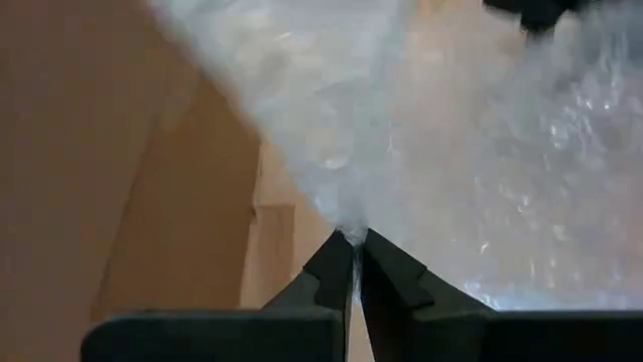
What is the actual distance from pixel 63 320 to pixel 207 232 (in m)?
0.121

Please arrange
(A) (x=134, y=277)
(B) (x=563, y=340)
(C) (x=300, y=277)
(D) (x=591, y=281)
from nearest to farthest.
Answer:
(B) (x=563, y=340) < (C) (x=300, y=277) < (A) (x=134, y=277) < (D) (x=591, y=281)

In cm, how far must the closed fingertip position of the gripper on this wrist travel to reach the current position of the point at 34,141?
14.0

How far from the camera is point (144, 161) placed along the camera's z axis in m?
0.196

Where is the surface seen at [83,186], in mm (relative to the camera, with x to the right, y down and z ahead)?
(-118, 1, 158)

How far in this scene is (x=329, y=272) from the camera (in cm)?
7.1

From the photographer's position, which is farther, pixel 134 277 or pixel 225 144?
pixel 225 144

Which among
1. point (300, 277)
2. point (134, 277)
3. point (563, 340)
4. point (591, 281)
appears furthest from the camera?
point (591, 281)

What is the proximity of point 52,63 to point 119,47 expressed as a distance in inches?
1.64

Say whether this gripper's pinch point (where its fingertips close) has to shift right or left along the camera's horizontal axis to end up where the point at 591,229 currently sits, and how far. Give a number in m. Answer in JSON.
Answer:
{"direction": "right", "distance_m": 0.232}

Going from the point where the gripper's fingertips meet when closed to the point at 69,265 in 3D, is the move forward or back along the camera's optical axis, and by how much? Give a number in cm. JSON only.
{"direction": "forward", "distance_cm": 4.1}

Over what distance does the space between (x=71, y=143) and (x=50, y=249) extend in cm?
4.9

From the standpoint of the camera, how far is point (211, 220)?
27.1 centimetres

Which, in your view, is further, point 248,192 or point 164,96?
point 248,192

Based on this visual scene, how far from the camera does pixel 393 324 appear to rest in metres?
0.067

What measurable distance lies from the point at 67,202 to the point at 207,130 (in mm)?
130

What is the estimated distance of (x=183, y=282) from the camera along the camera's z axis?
231 mm

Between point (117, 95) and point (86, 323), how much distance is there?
0.118 metres

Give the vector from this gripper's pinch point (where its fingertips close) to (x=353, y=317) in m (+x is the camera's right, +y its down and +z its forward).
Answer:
(0.016, 0.101, 0.183)

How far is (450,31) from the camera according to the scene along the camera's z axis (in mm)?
375

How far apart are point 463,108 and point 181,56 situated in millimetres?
276

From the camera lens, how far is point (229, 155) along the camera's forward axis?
0.305m

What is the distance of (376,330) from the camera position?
0.080 m

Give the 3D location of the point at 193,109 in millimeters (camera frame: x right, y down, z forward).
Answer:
(-99, -57, 246)

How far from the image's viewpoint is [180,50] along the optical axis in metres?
0.229

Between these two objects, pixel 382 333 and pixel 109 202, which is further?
pixel 109 202

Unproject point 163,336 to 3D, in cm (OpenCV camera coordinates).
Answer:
(-1.7, 1.6, 3.4)
